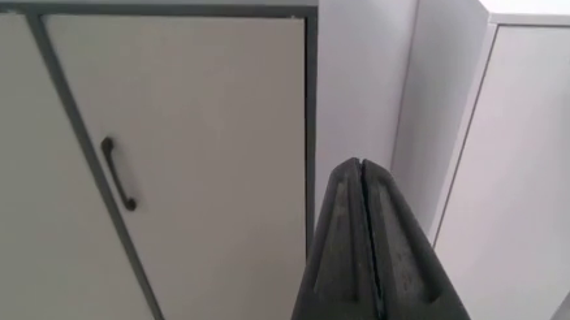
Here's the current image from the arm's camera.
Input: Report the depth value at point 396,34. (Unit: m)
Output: 0.80 m
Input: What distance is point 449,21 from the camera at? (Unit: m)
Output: 0.58 m
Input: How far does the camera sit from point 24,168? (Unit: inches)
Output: 24 in
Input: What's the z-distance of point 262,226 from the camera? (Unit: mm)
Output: 660 mm
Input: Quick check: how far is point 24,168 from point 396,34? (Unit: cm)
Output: 64 cm
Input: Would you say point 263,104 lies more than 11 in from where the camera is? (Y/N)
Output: Y
